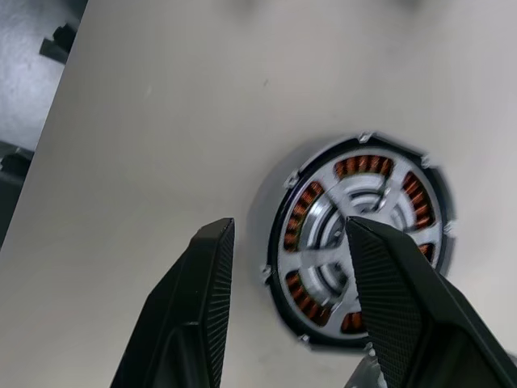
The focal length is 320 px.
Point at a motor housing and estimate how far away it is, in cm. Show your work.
Position in the image: (323, 259)
Opposite edges: (275, 306), (432, 165)
Size in the image = √((432 - 275)² + (306 - 165)²) = 211 px
True size ≈ 9.2 cm
Distance from the camera = focal length · true size / size in the image = 320 · 9.2 / 211 = 14.0 cm
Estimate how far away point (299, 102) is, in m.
0.149
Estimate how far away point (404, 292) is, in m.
0.065
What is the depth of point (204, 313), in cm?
6.1
